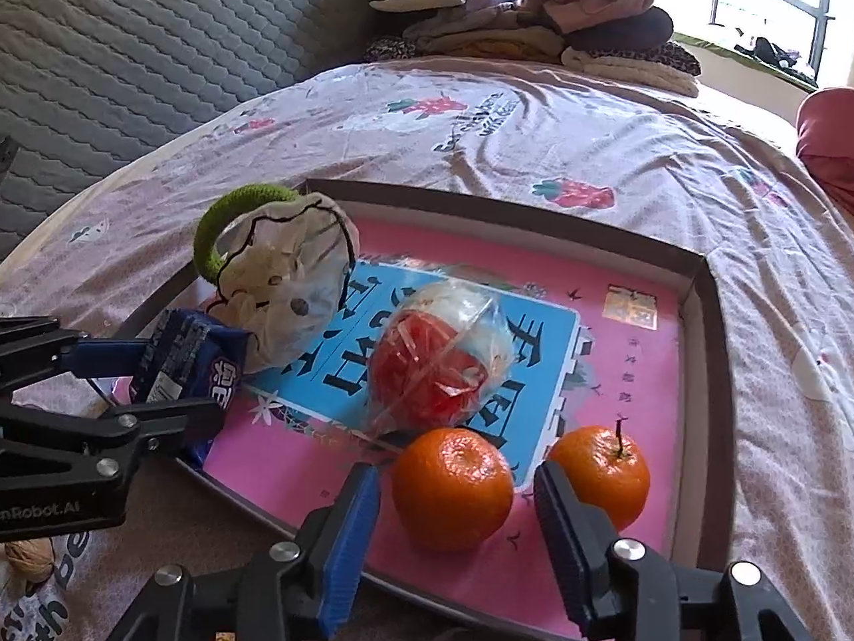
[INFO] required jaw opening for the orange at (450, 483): 39mm.
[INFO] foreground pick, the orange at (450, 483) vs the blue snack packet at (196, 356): The orange.
